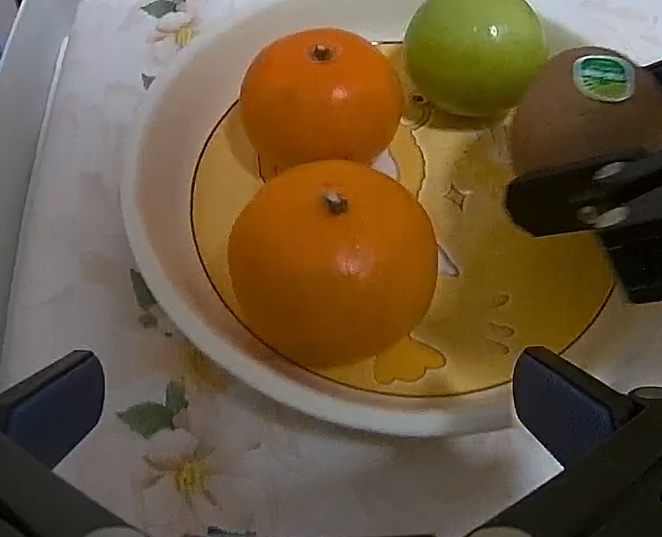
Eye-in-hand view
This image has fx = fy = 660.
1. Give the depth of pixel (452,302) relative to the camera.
That's 8.5 inches.
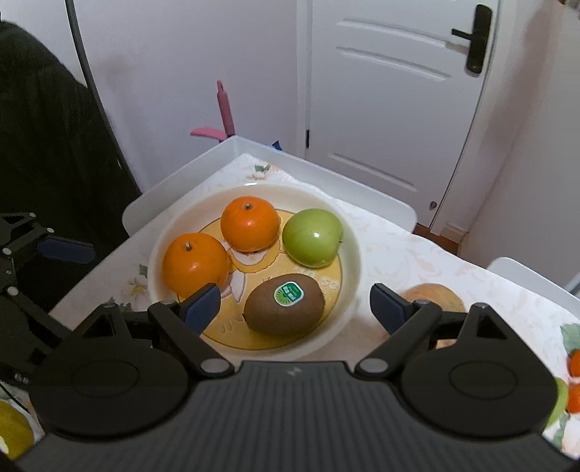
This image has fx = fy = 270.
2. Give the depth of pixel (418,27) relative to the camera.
That's 28.6 inches.
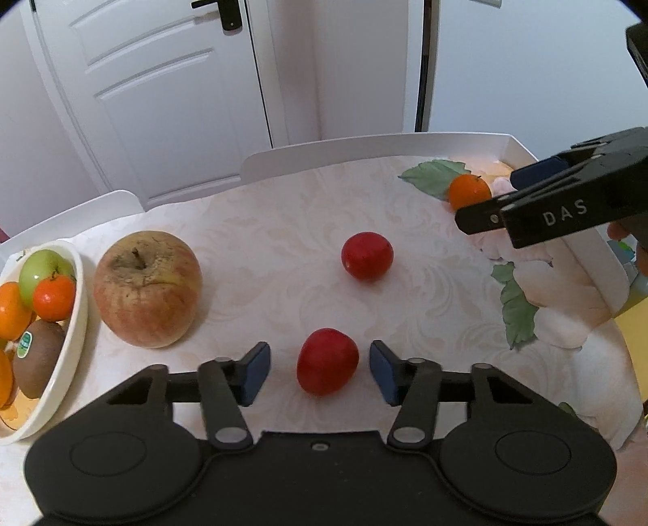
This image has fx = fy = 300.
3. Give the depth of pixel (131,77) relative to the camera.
That's 28.8 inches.
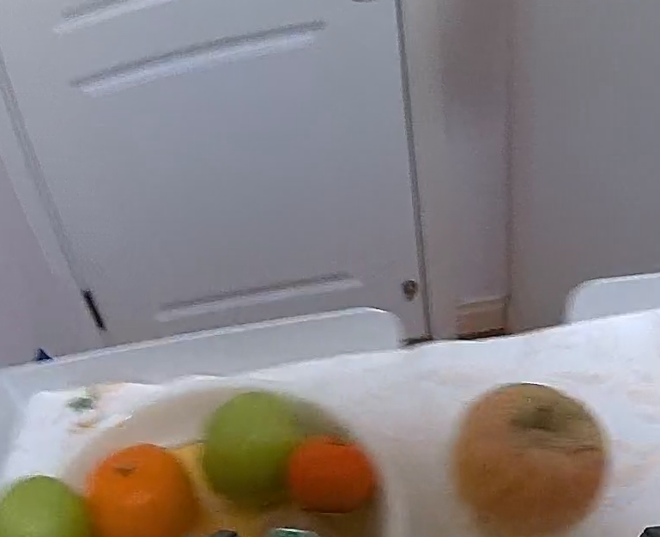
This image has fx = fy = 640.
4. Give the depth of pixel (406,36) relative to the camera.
That's 43.9 inches.
